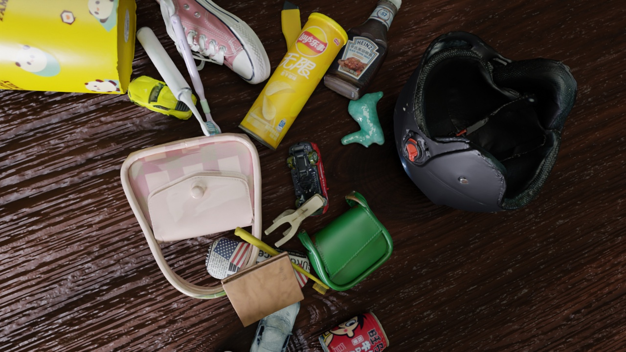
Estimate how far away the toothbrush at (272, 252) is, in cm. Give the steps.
Opposite edges: (235, 228), (326, 291)
True size across the line of sight ≈ 16.4 cm
Size in the image = √((326 - 235)² + (291 - 228)²) = 111 px
Focal length ≈ 450 px
Distance = focal length × true size / size in the image = 450 × 16.4 / 111 = 66.5 cm
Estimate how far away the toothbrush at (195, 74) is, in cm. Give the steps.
Opposite edges: (172, 15), (215, 134)
True size across the line of sight ≈ 18.7 cm
Size in the image = √((215 - 172)² + (134 - 15)²) = 127 px
Distance = focal length × true size / size in the image = 450 × 18.7 / 127 = 66.3 cm
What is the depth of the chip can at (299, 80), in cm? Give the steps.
Opposite edges: (333, 20), (255, 139)
True size across the line of sight ≈ 22.1 cm
Size in the image = √((333 - 255)² + (139 - 20)²) = 142 px
Distance = focal length × true size / size in the image = 450 × 22.1 / 142 = 70.0 cm
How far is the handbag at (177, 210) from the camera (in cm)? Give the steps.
Opposite edges: (200, 136), (201, 299)
True size across the line of sight ≈ 23.9 cm
Size in the image = √((201 - 200)² + (299 - 136)²) = 163 px
Distance = focal length × true size / size in the image = 450 × 23.9 / 163 = 66.0 cm
